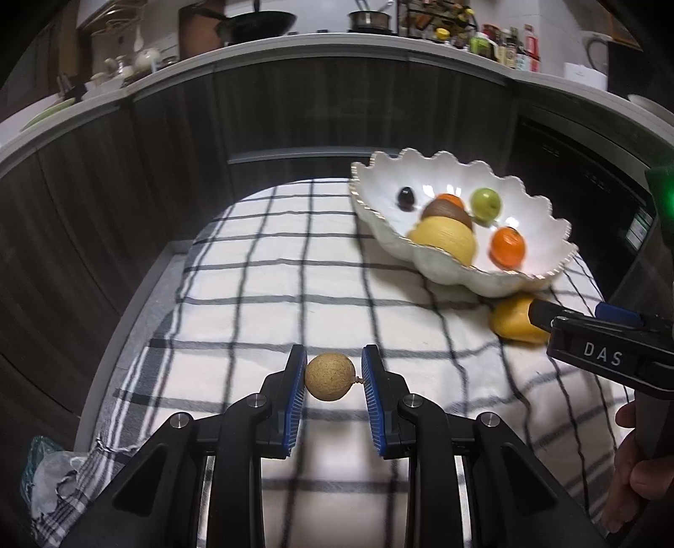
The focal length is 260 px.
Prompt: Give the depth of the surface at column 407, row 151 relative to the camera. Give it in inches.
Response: 13.7 inches.

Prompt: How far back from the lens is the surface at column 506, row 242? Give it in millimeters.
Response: Approximately 237 millimeters.

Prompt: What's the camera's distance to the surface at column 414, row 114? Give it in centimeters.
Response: 65.7 centimeters or so.

